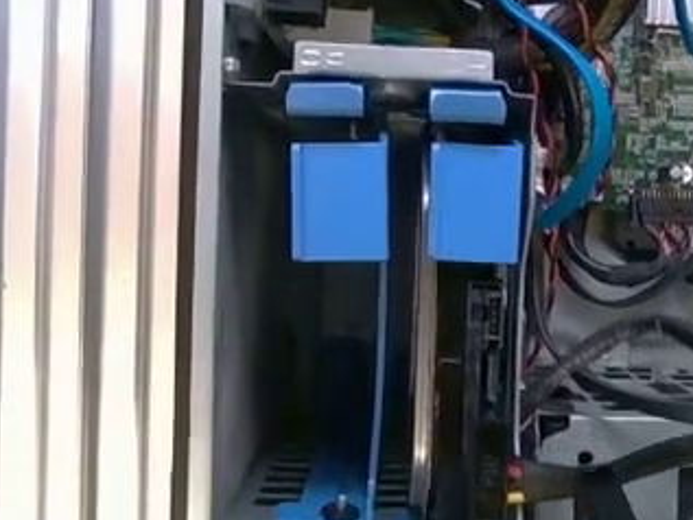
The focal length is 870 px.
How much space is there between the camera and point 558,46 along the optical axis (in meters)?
0.222

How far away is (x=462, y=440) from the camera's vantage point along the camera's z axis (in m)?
0.197

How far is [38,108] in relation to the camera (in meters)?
0.348

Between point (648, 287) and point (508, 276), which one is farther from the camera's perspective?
point (648, 287)

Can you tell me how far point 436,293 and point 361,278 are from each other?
14.7 cm

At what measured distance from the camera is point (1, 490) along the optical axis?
0.354m

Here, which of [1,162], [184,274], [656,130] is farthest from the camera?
[1,162]

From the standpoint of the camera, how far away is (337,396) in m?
0.346

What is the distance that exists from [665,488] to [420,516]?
8.2 centimetres

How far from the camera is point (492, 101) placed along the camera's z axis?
0.184 meters

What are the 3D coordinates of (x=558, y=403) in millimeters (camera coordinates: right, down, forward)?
(65, 44, 259)

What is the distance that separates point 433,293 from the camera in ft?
0.648

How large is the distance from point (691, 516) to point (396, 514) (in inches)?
3.47

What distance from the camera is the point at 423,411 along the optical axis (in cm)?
20.0

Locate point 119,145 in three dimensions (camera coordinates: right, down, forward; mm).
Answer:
(-87, -45, 349)

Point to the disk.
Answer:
(462,359)

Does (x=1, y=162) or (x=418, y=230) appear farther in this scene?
(x=1, y=162)

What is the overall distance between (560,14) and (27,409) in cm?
24.9
